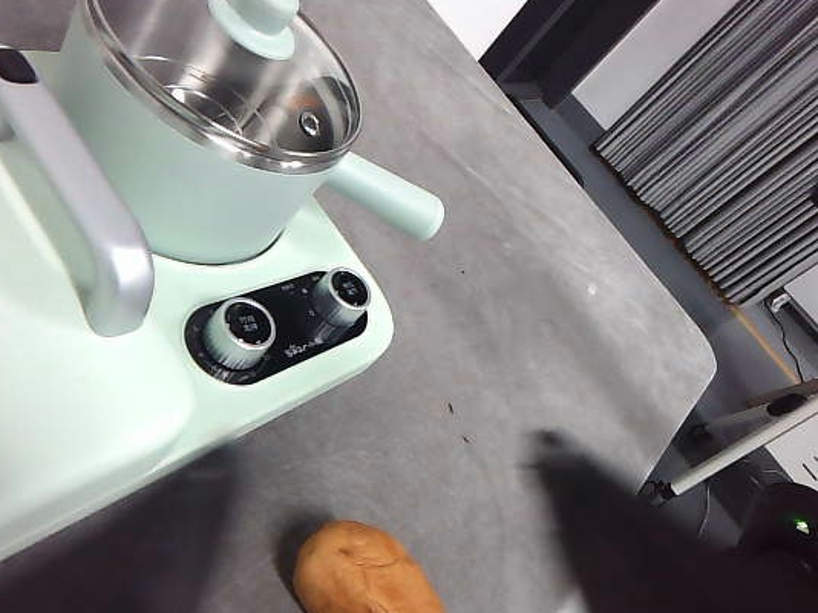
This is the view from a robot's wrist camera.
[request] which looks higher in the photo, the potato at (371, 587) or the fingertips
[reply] the fingertips
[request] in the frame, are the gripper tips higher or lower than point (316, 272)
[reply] lower
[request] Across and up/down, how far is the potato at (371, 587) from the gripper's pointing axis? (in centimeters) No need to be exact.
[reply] left 1 cm, then down 20 cm
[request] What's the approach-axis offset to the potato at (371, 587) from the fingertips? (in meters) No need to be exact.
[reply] 0.18 m
